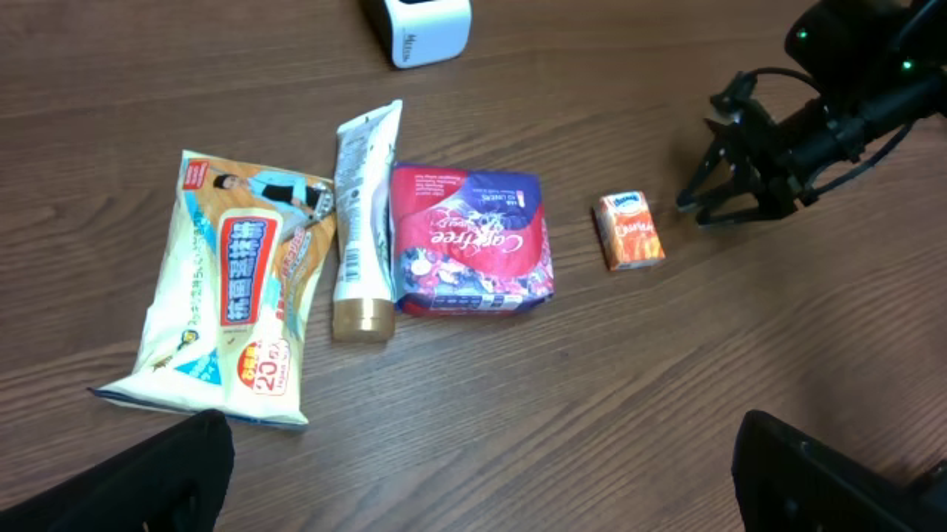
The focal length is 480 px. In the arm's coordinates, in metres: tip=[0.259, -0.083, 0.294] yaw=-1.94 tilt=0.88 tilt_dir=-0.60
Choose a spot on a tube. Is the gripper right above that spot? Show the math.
Tube: at (363, 312)
Going straight down, the gripper lands at: (365, 457)
Offset right in the image: about -0.014 m
Offset up in the image: about 0.100 m
Image right, in the arm's axes = (cos(yaw), sin(yaw)) = (cos(-1.94), sin(-1.94)) = (-0.361, -0.933)
Image up, in the arm's axes = (-sin(yaw), cos(yaw)) = (0.933, -0.361)
Move = offset right * image right + offset up * image up = -0.014 * (-0.361, -0.933) + 0.100 * (0.933, -0.361) = (0.098, -0.023) m
New position = tip + move = (0.259, -0.083) + (0.098, -0.023) = (0.357, -0.106) m
Length of the move = sqrt(0.098^2 + (-0.023)^2) = 0.101 m
Lined up (within 0.02 m)? 0.101 >= 0.02, so no
